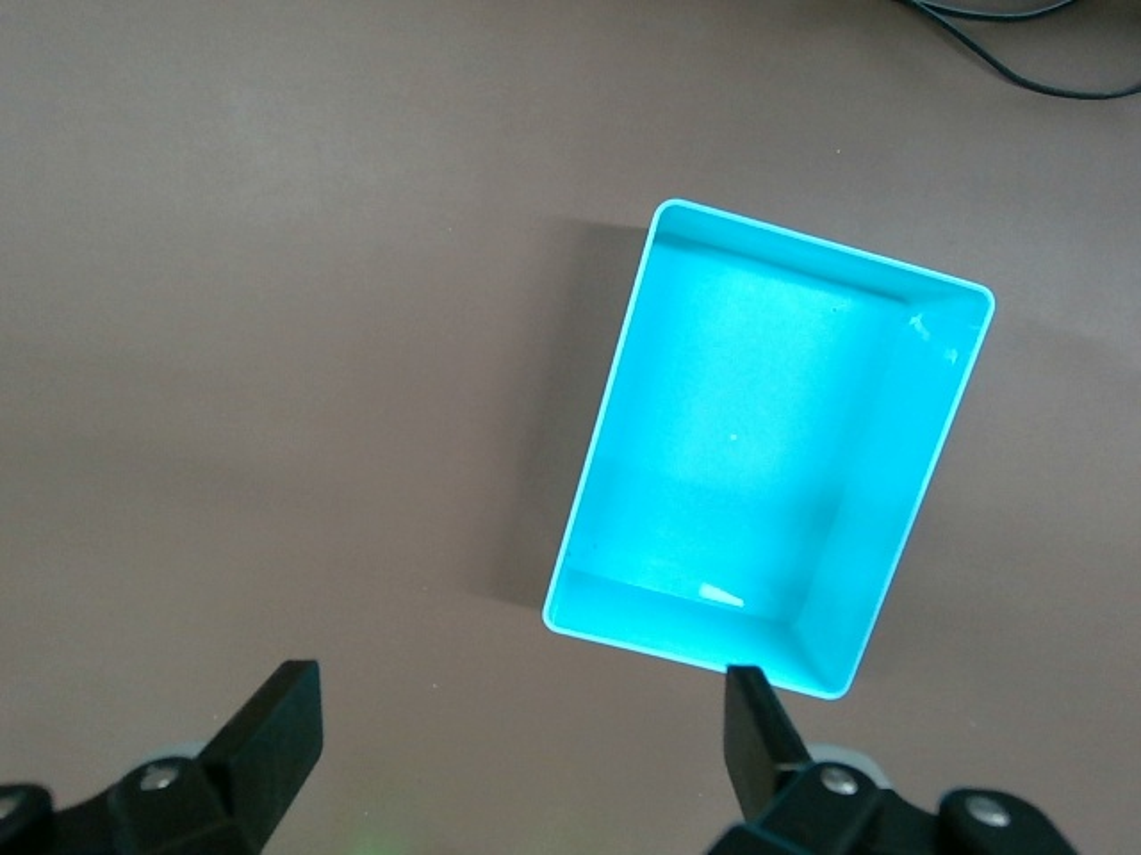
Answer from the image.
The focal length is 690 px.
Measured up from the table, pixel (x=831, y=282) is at 0.0 centimeters.
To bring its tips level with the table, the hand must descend 42.6 centimeters.
